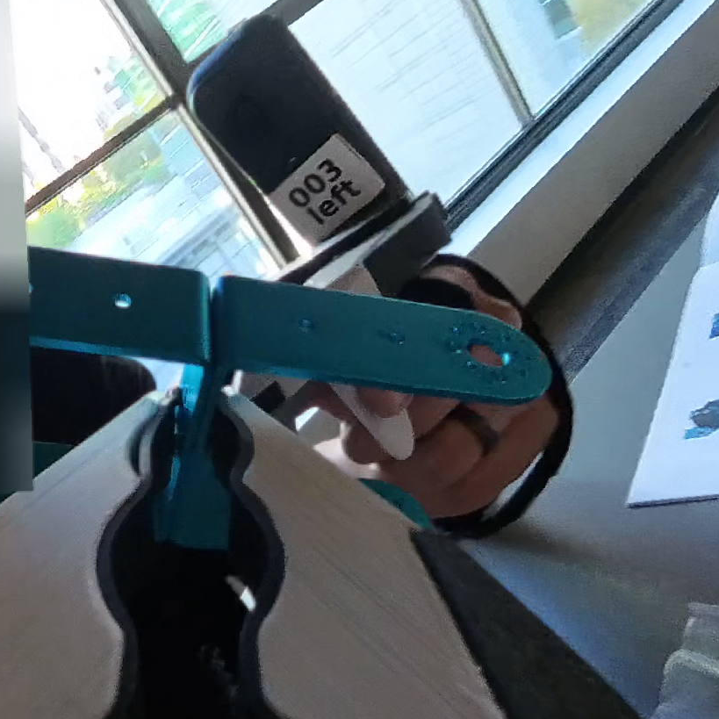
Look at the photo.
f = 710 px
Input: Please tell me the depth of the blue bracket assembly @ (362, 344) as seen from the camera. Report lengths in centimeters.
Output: 13.4 centimeters.
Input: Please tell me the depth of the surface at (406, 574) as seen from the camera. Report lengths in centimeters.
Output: 8.8 centimeters.
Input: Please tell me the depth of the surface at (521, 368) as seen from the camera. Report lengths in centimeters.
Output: 14.3 centimeters.
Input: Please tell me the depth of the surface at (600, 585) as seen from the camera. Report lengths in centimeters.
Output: 31.3 centimeters.
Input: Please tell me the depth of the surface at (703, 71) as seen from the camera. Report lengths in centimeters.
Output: 319.4 centimeters.
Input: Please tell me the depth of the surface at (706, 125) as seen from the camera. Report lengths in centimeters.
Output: 312.5 centimeters.
